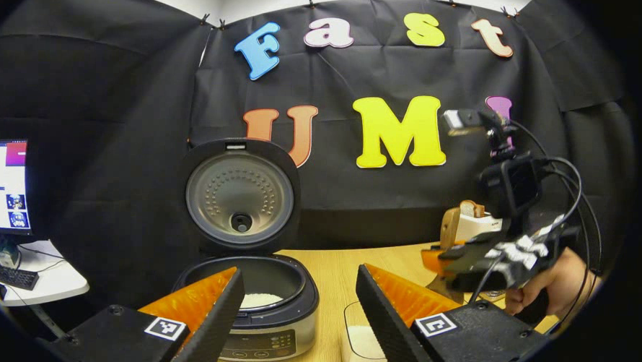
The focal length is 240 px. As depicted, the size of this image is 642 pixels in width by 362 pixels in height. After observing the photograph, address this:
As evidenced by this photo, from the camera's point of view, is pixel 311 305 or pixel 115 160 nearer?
pixel 311 305

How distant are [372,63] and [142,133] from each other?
95.2 centimetres

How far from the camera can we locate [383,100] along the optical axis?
75.9 cm

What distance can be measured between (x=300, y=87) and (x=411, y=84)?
431 millimetres

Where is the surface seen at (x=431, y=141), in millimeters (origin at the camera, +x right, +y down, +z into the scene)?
(391, -154, 733)

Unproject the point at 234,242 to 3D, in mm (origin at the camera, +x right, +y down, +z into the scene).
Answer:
(-153, 127, 379)

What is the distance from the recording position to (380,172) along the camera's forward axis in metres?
0.787

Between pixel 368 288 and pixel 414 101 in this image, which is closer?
pixel 368 288

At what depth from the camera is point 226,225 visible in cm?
38.1

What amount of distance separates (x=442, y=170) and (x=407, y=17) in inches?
29.43

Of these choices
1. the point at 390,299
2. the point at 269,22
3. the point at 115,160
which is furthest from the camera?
the point at 269,22

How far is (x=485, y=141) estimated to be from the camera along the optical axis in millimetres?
687

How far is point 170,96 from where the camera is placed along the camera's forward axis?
2.542 feet

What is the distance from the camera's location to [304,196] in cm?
83.6

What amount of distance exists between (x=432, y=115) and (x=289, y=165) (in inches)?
24.45

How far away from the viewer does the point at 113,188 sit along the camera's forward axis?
578mm

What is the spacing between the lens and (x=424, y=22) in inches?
26.67

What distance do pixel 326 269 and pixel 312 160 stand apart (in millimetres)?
433

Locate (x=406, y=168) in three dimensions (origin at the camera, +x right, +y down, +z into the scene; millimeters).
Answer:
(301, -47, 766)

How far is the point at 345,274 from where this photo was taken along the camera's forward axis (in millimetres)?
596

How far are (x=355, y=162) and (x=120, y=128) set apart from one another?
908mm

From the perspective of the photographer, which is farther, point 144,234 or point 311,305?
point 144,234

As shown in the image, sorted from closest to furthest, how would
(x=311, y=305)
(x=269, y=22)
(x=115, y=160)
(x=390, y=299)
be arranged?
(x=390, y=299) → (x=311, y=305) → (x=115, y=160) → (x=269, y=22)
